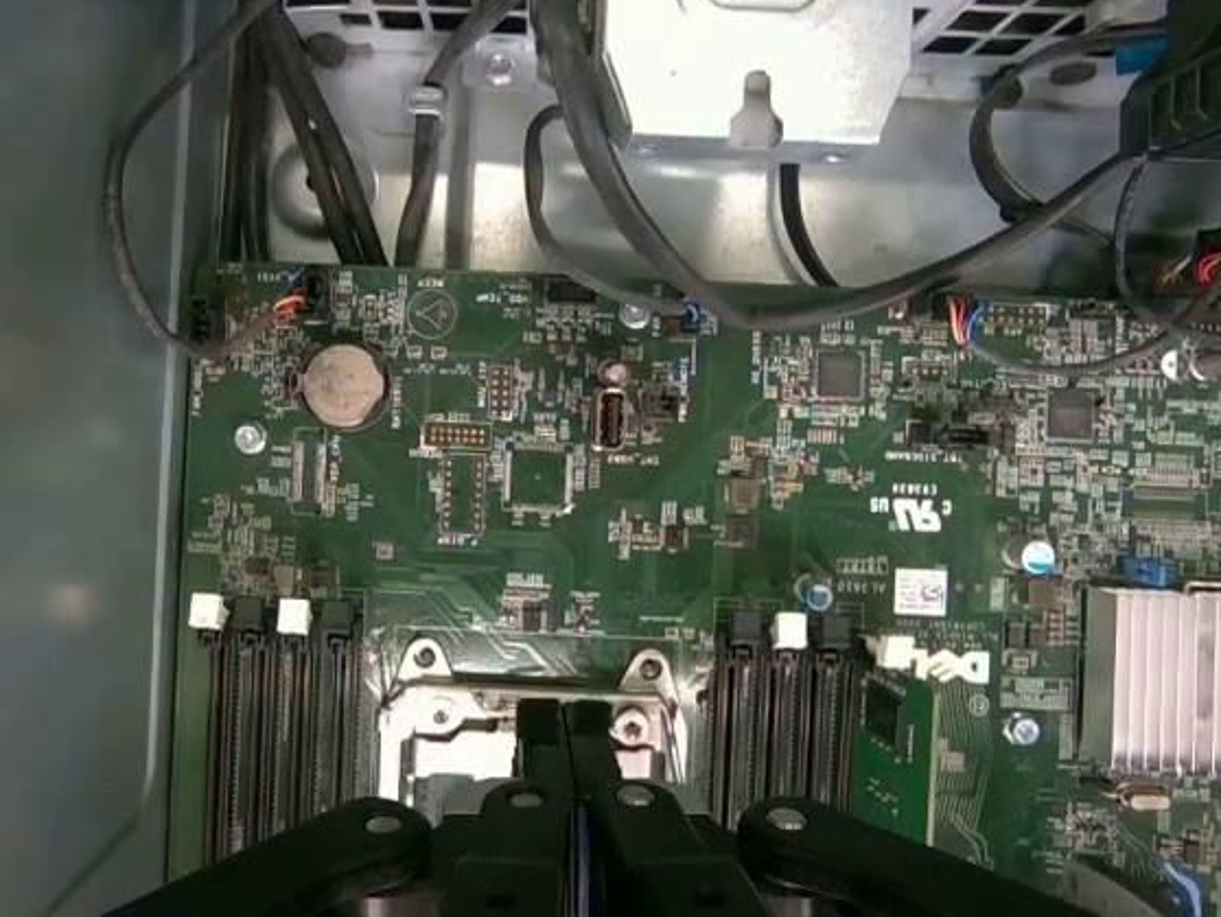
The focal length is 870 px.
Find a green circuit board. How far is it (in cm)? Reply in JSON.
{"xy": [572, 484], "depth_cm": 21.6}
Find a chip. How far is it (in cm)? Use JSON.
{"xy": [839, 368], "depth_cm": 21.5}
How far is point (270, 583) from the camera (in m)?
0.216
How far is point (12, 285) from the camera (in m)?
0.147
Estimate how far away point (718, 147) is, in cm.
14.1
